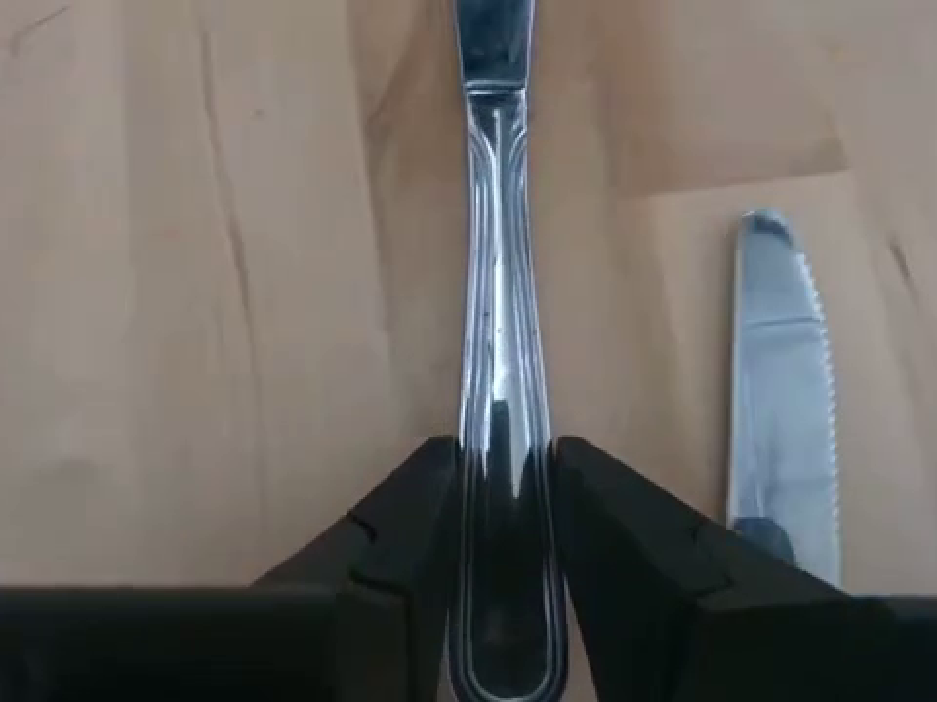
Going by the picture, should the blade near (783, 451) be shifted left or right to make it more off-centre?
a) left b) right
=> b) right
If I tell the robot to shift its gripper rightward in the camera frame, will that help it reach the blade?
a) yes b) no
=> a) yes
